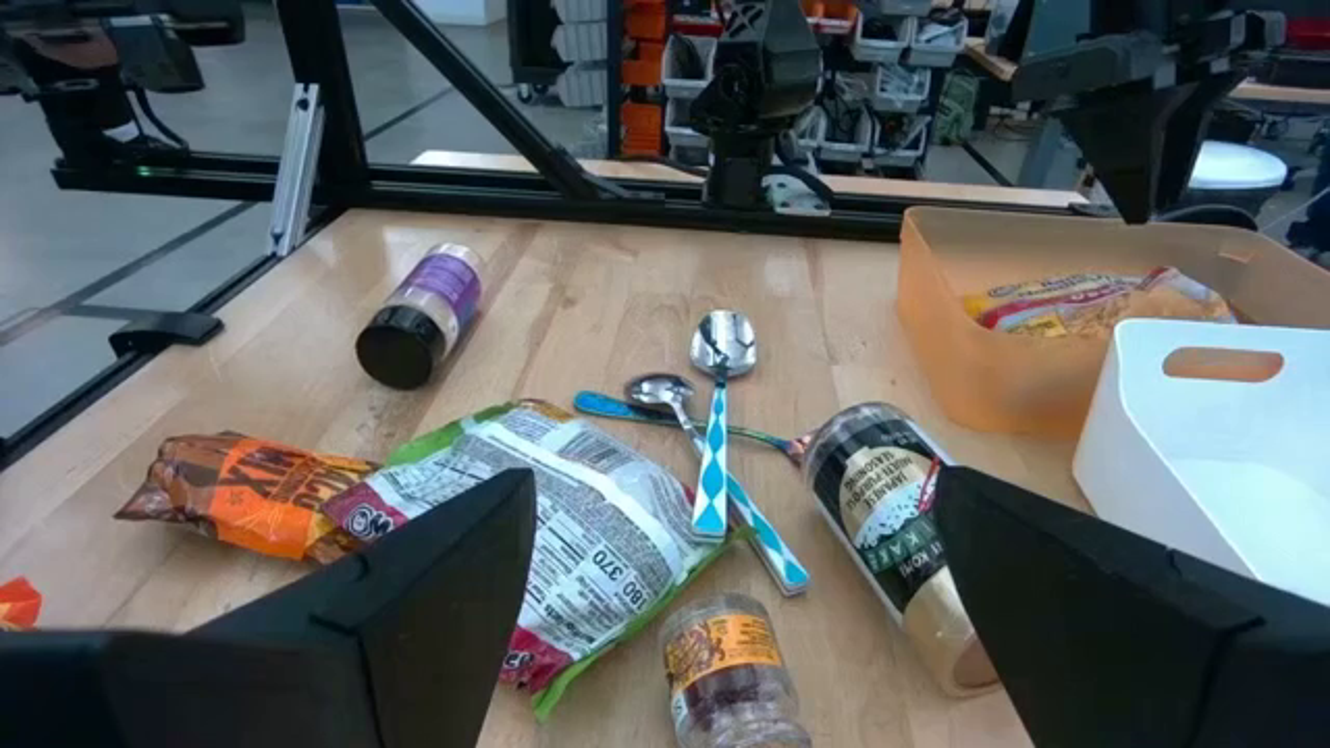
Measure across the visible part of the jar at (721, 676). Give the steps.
True size: about 3.7 cm
Endpoints: (669, 684), (782, 667)
Size in pixels = sqrt((782 - 669)^2 + (684 - 667)^2) = 114 px
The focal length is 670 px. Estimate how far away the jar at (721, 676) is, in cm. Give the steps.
Depth = focal length * true size / size in pixels = 670 * 3.7 / 114 = 21.7 cm
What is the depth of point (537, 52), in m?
3.178
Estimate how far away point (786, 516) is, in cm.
32.1
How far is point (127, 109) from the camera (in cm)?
62.5
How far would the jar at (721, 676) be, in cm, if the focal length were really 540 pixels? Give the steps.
Depth = focal length * true size / size in pixels = 540 * 3.7 / 114 = 17.5 cm
